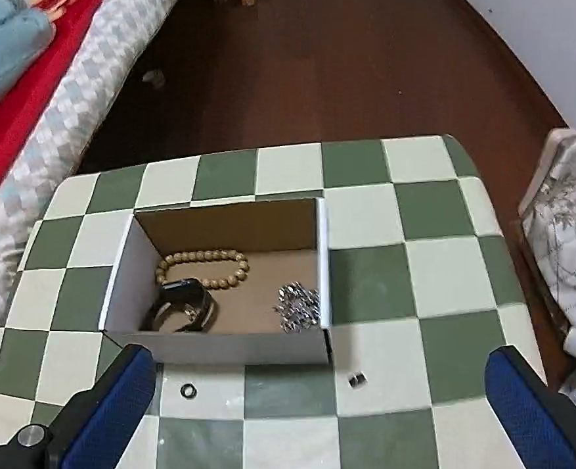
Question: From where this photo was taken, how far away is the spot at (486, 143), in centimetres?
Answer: It's roughly 109.7cm from the lens.

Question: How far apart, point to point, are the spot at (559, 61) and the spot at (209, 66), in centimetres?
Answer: Approximately 131.0cm.

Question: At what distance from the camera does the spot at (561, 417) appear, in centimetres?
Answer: 6.8cm from the camera.

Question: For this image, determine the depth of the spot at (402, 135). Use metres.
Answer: Estimated at 1.150m.

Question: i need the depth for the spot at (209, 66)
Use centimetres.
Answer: Close to 155.5cm.

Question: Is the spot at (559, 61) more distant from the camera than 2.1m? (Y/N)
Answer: N.

